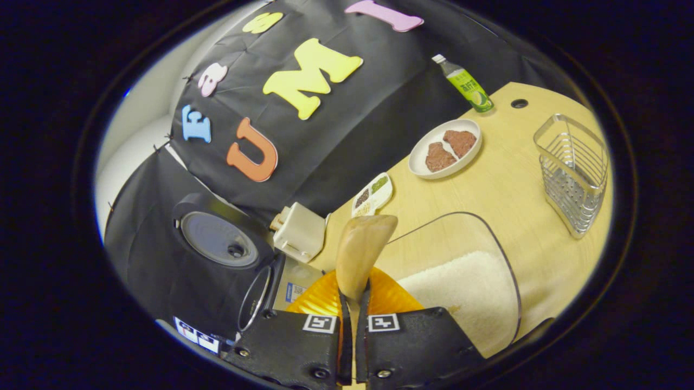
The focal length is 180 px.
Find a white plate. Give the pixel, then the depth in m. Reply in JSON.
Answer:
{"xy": [447, 146], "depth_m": 0.383}

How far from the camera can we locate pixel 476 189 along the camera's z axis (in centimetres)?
25.5

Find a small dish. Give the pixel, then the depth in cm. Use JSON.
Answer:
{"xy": [372, 194], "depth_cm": 52.8}

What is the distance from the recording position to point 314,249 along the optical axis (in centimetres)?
55.3

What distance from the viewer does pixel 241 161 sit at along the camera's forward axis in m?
0.736

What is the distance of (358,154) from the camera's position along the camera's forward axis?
63.7 centimetres

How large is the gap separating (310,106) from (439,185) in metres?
0.531

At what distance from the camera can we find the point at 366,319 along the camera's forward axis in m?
0.066

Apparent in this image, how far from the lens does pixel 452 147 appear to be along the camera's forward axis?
14.23 inches

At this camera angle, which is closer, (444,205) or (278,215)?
(444,205)

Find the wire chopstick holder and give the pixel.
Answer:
(574,173)

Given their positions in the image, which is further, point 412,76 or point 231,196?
point 231,196

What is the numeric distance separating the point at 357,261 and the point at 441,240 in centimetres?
22.5

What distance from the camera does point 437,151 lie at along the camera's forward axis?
40.1 centimetres

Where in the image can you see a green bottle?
[466, 84]

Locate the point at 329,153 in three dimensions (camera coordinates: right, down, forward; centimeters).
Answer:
(-6.7, -19.4, 65.6)

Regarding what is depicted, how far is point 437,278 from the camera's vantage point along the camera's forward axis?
0.667ft

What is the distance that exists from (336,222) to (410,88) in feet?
1.950

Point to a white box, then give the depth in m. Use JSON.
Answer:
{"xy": [298, 230], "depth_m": 0.518}

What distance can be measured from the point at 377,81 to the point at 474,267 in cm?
62.2

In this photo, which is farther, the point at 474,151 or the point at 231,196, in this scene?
the point at 231,196

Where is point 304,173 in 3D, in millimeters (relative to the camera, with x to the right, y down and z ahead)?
(-180, -118, 727)

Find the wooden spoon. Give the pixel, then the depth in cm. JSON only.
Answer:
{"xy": [360, 249], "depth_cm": 9.5}
